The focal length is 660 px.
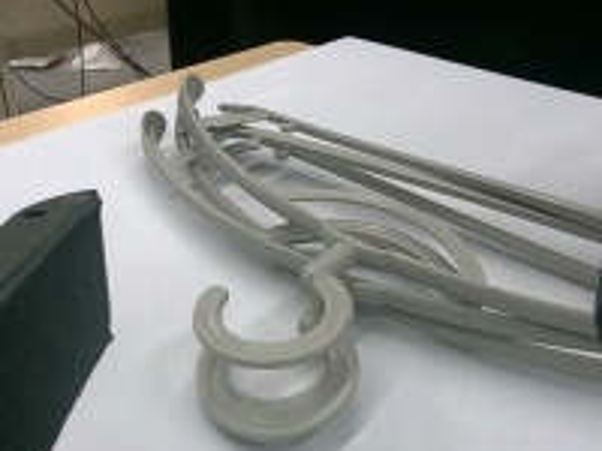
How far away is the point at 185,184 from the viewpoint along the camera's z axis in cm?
39.2

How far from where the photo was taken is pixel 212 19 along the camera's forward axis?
1.561 metres

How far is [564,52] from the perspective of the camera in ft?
3.376

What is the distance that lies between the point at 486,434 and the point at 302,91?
37.8 cm

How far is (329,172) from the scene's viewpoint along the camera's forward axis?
17.53 inches

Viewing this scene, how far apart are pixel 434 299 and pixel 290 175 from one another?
15.7 centimetres

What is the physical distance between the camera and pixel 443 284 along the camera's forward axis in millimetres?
306

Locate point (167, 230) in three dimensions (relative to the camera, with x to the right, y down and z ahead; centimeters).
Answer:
(-7.8, 0.2, 38.3)

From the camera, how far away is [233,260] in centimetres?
35.9

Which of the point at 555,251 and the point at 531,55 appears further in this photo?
the point at 531,55

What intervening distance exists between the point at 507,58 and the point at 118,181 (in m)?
0.866

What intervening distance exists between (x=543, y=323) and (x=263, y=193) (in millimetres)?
157

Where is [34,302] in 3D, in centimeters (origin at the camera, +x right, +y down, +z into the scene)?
(-3.1, 0.9, 7.6)

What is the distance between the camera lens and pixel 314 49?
27.20 inches

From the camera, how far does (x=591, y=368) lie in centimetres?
28.3

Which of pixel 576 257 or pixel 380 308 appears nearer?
pixel 380 308

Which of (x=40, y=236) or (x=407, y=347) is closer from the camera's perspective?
(x=40, y=236)
